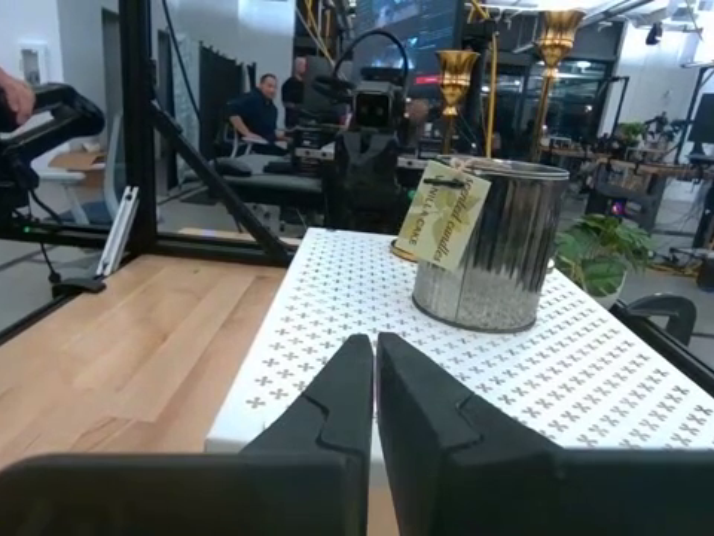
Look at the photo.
How far does the surface at <88, 332> sit from the surface at <702, 140> in centimeters? Reply in plain English. Around 441.9 cm.
Need to know the nearer one: the surface at <705, 316> or the surface at <302, 307>. Reply in plain English. The surface at <302, 307> is nearer the lens.
Depth of the surface at <702, 140> from the viewer in centimeters? Reply in plain English. 370.9 cm.
With the surface at <247, 265> as zero, what's the depth of the surface at <579, 113> in centimeters? Reply in plain English. Just about 411.3 cm.
Who is nearer to the camera, the surface at <142, 469> or the surface at <88, 332>? Reply in plain English. The surface at <142, 469> is closest.
Can you estimate how far the surface at <579, 113> is from the surface at <247, 265> in centimeters? Reply in plain English. Approximately 499.0 cm.
